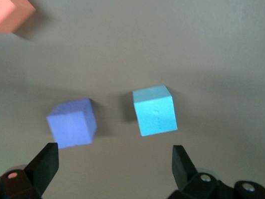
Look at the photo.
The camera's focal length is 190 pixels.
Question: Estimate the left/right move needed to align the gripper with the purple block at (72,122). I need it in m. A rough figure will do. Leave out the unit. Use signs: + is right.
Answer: -0.08

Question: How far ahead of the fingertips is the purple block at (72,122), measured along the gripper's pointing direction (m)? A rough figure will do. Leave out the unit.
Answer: 0.14

